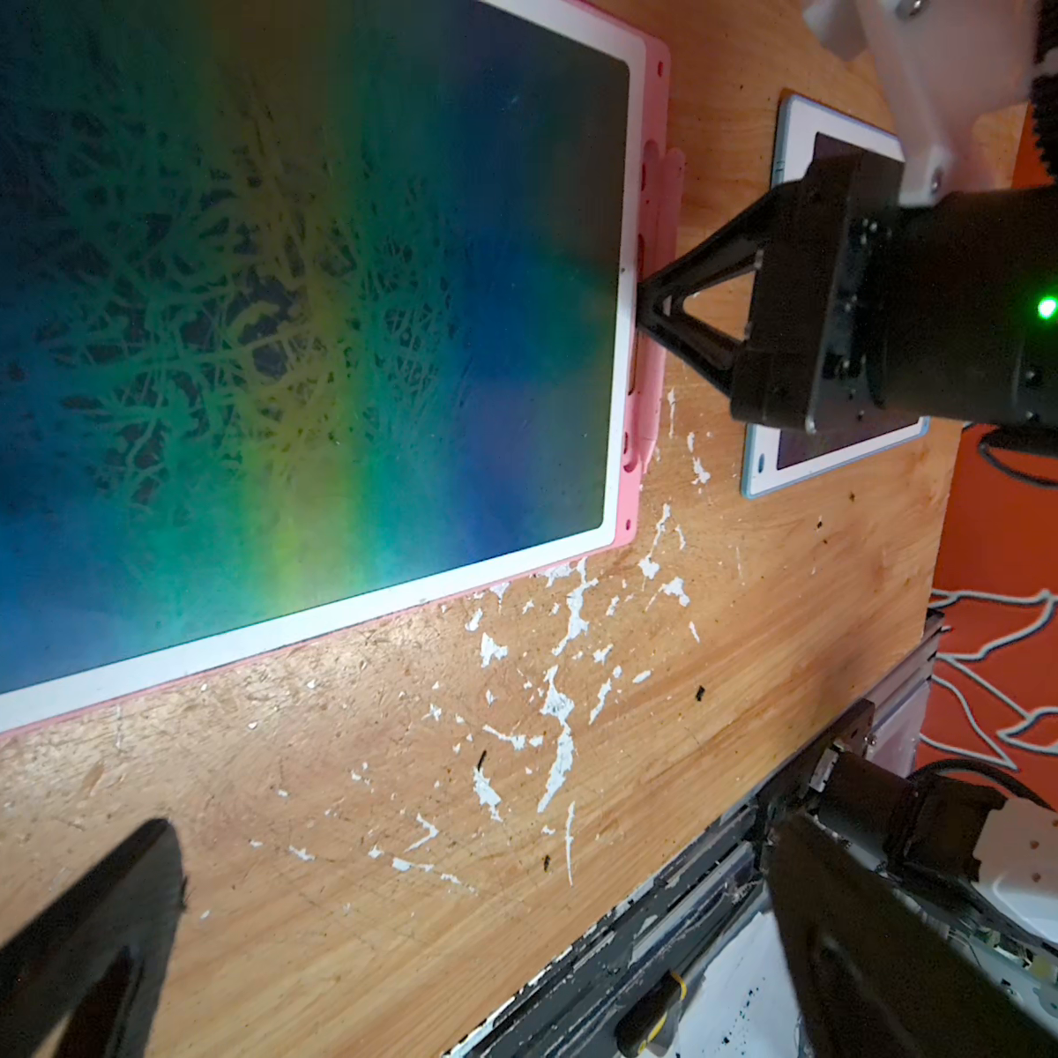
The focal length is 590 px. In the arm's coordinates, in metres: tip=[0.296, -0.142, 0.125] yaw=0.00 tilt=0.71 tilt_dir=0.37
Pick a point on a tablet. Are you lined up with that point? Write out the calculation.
Tablet: pixel (172, 322)
Spot straight below the gripper: (252, 630)
Gap right in the image: about -0.014 m
Gap up in the image: about 0.081 m
Image right, in the arm's axes = (cos(yaw), sin(yaw)) = (cos(0.00), sin(0.00)) = (1.000, 0.000)
Image up, in the arm's axes = (-sin(yaw), cos(yaw)) = (0.000, 1.000)
Move = gap right * image right + gap up * image up = -0.014 * (1.000, 0.000) + 0.081 * (0.000, 1.000) = (-0.014, 0.081) m
Goal = tip + move = (0.296, -0.142) + (-0.014, 0.081) = (0.282, -0.061) m
Length of the move = sqrt((-0.014)^2 + 0.081^2) = 0.082 m
Lined up (within 0.02 m)? 0.082 >= 0.02, so no
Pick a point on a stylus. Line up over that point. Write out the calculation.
Stylus: pixel (665, 209)
Spot straight below the gripper: (252, 630)
Gap right in the image: about 0.179 m
Gap up in the image: about 0.131 m
Image right, in the arm's axes = (cos(yaw), sin(yaw)) = (cos(0.00), sin(0.00)) = (1.000, 0.000)
Image up, in the arm's axes = (-sin(yaw), cos(yaw)) = (0.000, 1.000)
Move = gap right * image right + gap up * image up = 0.179 * (1.000, 0.000) + 0.131 * (0.000, 1.000) = (0.179, 0.131) m
Goal = tip + move = (0.296, -0.142) + (0.179, 0.131) = (0.475, -0.011) m
Length of the move = sqrt(0.179^2 + 0.131^2) = 0.222 m
Lined up before the move (within 0.02 m)? 0.222 >= 0.02, so no
